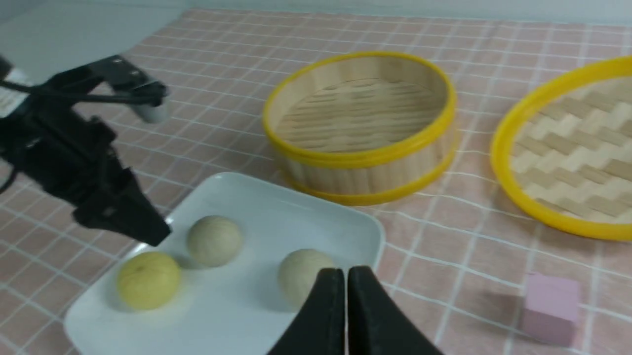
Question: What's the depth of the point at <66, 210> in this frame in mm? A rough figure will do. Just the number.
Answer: 564

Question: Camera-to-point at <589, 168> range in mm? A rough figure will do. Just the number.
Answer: 436

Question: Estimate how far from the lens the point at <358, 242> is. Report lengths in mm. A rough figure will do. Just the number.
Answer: 422

